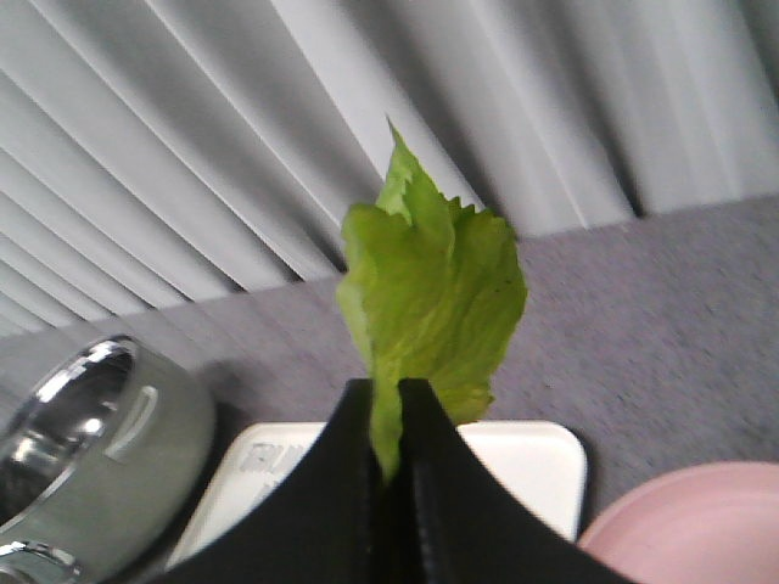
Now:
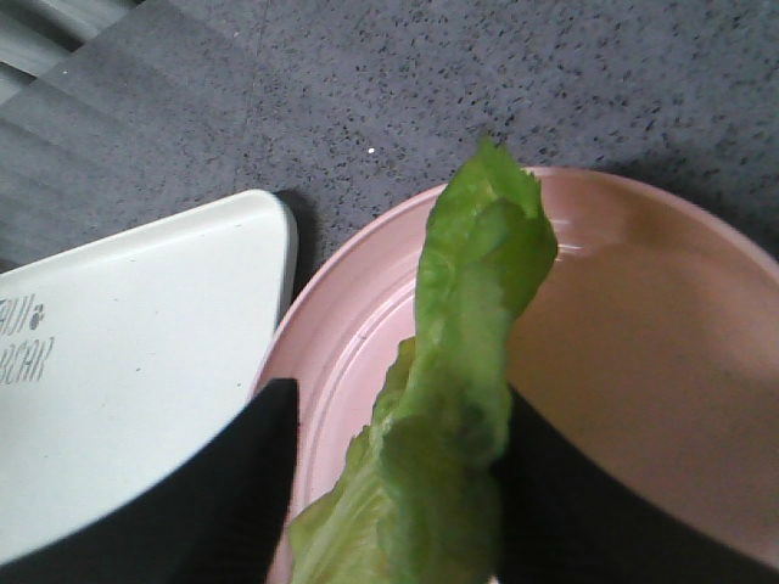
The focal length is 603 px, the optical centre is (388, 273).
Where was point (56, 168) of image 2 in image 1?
[325, 353]
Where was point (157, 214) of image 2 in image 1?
hidden
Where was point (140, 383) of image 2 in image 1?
hidden
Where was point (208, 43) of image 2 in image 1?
hidden
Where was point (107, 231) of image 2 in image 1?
hidden
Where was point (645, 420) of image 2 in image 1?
out of view
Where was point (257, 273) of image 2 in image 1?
[551, 482]
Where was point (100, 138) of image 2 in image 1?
hidden
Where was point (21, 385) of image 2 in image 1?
hidden
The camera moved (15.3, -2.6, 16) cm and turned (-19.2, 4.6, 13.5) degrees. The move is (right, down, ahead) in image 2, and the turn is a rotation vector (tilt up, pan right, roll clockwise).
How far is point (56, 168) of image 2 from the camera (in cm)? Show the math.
Match in image 1: (325, 353)
Lens distortion: small
With the camera's turn undone = (325, 353) rotated by (19.2, -4.6, -13.5) degrees = (272, 169)
Disparity in x = 272 − 56 = 216 px
Pixels from centre = 272 − 388 = -116 px
Depth = (focal length × move right − pixels from centre × move ahead) ÷ disparity = (603 × 15.3 − (-116) × 16) ÷ 216 = (9225.9 − (-1856)) ÷ 216 = 11081.9 ÷ 216 = 51.3 cm
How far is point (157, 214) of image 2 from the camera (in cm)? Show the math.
Match in image 1: hidden, so can't triangulate
Depth by eye ≈ 38.2 cm
